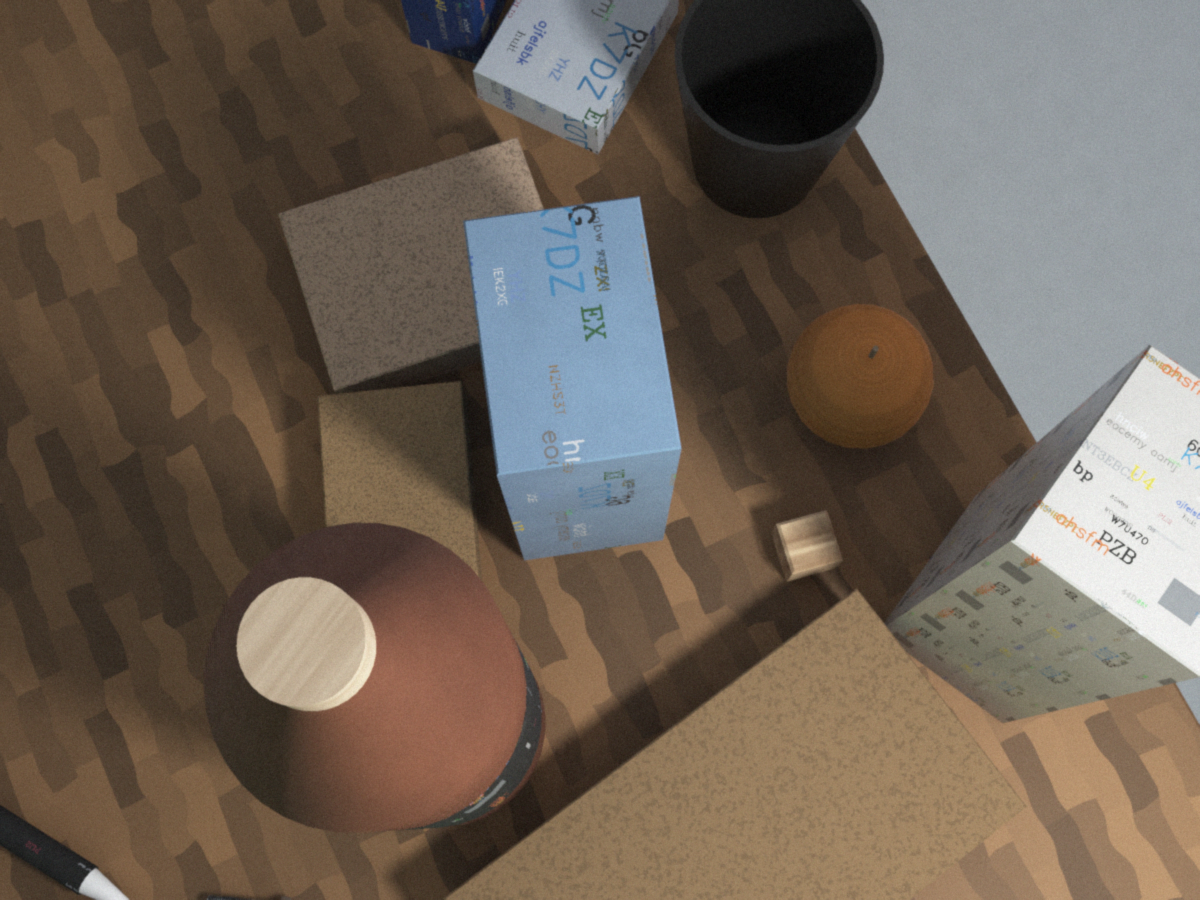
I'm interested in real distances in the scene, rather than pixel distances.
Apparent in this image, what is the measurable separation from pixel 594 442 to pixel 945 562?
16.9cm

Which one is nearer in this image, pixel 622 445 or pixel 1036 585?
pixel 1036 585

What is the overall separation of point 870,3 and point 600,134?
872 millimetres

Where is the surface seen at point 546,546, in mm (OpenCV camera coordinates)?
(-23, 42, 629)

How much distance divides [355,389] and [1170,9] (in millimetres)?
1135

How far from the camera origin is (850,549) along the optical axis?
65.5 cm

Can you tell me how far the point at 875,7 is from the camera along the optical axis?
1458 mm

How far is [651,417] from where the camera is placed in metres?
0.49

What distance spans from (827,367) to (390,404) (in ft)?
0.64

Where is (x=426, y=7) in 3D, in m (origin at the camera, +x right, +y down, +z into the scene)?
(-0.082, -0.208, 0.678)

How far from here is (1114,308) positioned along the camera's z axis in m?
1.38

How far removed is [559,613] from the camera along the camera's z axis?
64.9 cm

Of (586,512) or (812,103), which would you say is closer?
(586,512)

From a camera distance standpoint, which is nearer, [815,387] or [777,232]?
[815,387]

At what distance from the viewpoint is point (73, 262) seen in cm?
69.1

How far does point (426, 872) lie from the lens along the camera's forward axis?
2.038 feet

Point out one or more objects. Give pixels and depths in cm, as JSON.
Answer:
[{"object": "cup", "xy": [773, 94], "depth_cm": 69.7}]

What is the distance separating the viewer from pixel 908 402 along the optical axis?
620 mm
